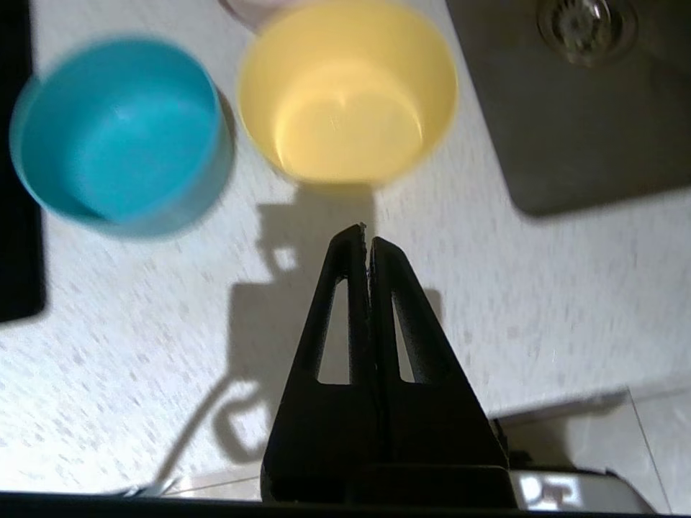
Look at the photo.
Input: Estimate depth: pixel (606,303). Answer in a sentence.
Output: Pixel (606,303) appears at a camera distance of 27 centimetres.
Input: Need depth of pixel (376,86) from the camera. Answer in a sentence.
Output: The distance between the lens and pixel (376,86) is 30 centimetres.
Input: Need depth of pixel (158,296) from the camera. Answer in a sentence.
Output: The range from the camera to pixel (158,296) is 27 centimetres.
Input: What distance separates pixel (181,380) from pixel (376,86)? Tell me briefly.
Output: Straight-line distance, pixel (181,380) to pixel (376,86): 21 centimetres.
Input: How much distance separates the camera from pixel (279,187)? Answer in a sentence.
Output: From the viewpoint of this photo, pixel (279,187) is 29 centimetres away.
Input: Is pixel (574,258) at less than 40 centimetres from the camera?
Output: Yes.
